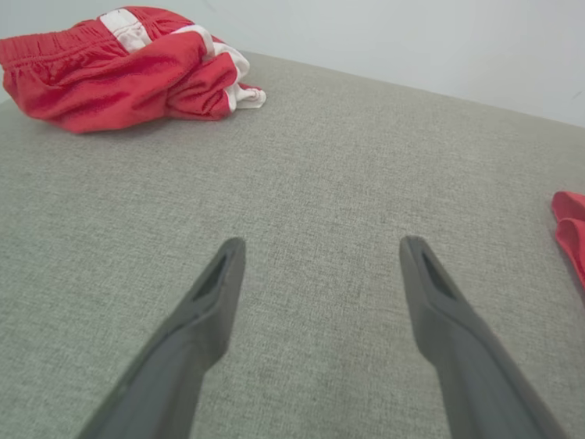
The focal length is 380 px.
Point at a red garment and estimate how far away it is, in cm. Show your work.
Location: (118, 72)
Endpoints: (3, 80), (242, 56)
Size in the image = √((242 - 3)² + (80 - 56)²) = 240 px
True size ≈ 15.5 cm
Depth = focal length · true size / size in the image = 380 · 15.5 / 240 = 24.5 cm
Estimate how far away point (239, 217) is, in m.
0.215
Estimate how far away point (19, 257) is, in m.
0.184
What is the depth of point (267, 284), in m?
0.188
